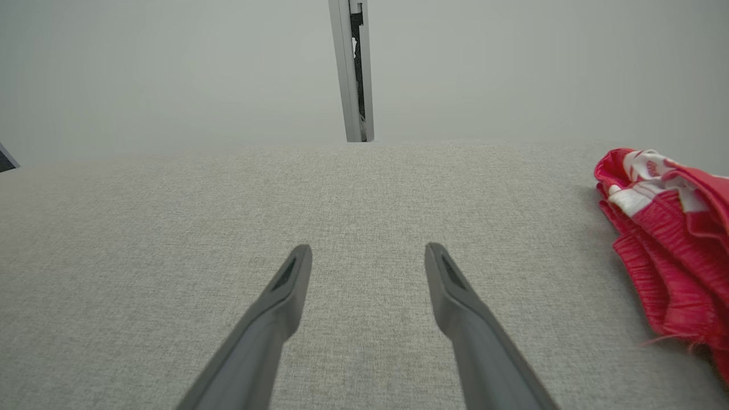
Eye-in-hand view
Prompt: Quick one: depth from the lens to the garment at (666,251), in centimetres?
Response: The garment at (666,251) sits about 14.2 cm away.

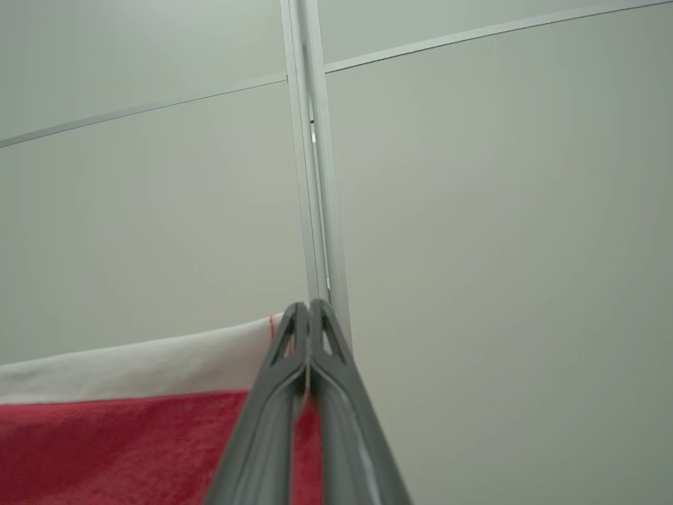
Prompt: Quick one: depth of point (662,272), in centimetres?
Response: Point (662,272) sits about 57.8 cm away.

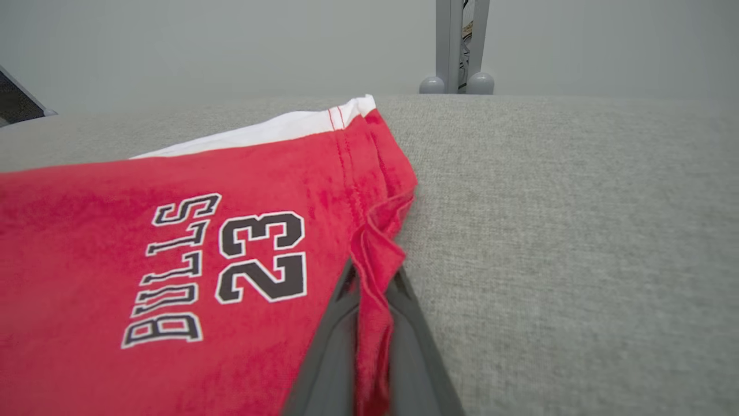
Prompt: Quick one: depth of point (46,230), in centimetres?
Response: Point (46,230) sits about 12.3 cm away.

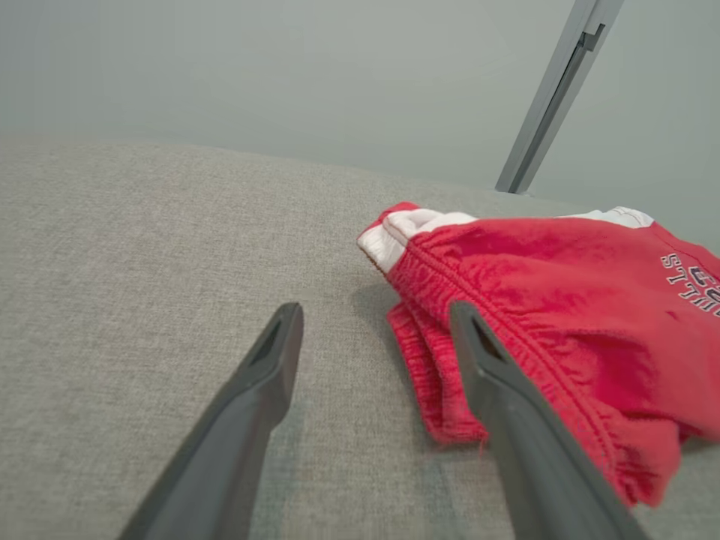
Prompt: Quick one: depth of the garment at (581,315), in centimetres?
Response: The garment at (581,315) sits about 13.2 cm away.

